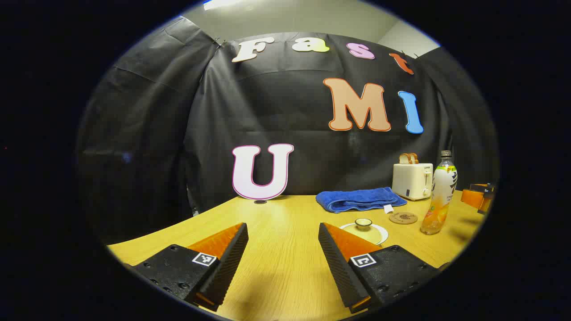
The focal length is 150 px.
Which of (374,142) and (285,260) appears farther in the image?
(374,142)

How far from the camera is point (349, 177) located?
2.016ft

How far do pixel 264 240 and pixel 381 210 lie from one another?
37.3cm

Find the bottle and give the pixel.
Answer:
(439, 196)

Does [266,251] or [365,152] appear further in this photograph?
[365,152]

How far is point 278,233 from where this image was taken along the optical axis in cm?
28.1

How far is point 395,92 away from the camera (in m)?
0.51

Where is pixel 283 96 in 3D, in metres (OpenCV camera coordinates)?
(-0.006, -0.356, 0.616)

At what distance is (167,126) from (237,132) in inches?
14.15

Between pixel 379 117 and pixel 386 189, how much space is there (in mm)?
383

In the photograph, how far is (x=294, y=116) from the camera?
62.1 cm

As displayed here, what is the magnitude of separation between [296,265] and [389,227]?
0.803 feet

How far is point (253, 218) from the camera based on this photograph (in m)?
0.36

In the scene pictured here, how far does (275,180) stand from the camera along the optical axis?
0.61 metres

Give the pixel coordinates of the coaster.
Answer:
(403, 217)

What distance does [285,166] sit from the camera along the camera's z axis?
62.5cm

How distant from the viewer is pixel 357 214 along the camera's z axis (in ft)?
1.18

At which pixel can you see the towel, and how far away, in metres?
(359, 199), 0.439 metres

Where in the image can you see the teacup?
(363, 222)

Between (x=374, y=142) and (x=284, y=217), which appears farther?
(x=374, y=142)

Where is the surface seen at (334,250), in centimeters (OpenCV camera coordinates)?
(3.6, 7.5, 8.2)
